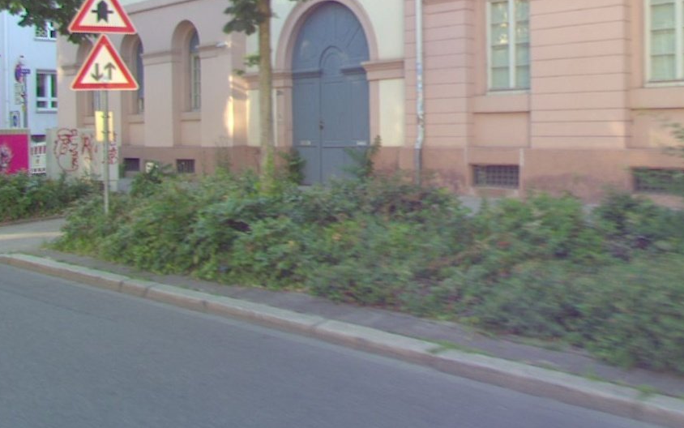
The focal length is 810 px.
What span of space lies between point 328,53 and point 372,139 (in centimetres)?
237

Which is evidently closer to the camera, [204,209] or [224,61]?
[204,209]

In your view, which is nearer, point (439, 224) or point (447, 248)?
point (447, 248)

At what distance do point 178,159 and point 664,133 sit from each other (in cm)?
1281

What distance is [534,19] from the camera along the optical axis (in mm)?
12599

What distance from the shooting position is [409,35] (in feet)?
48.1

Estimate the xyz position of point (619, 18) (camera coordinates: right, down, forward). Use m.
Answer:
(4.13, -2.82, 11.48)

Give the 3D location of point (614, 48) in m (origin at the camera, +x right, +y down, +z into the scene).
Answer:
(4.09, -2.39, 11.60)

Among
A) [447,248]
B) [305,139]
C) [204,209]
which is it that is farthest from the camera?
[305,139]

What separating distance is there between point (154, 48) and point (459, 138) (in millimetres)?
10389

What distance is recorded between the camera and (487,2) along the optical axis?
543 inches

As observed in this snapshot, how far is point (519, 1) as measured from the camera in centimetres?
1336

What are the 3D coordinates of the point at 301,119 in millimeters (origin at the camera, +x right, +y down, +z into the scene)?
(-869, -2054, 18195)

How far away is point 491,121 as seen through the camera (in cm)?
1373

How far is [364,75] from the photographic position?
54.2 feet

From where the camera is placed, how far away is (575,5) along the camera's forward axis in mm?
11984

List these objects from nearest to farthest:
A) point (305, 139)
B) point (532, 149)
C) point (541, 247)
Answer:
point (541, 247), point (532, 149), point (305, 139)

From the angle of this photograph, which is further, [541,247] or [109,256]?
[109,256]

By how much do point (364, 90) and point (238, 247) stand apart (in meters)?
8.64

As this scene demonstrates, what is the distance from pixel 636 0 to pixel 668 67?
1.10 meters

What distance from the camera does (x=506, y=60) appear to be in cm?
1373

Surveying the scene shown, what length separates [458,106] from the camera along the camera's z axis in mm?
13957

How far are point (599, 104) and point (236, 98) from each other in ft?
31.6
